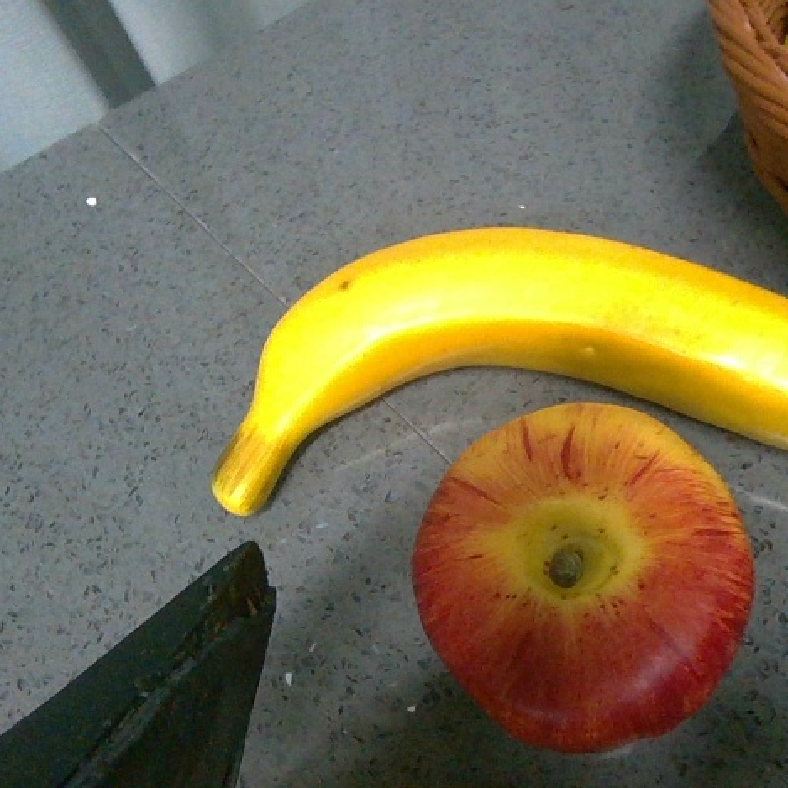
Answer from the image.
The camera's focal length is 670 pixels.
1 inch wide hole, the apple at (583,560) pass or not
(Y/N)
N
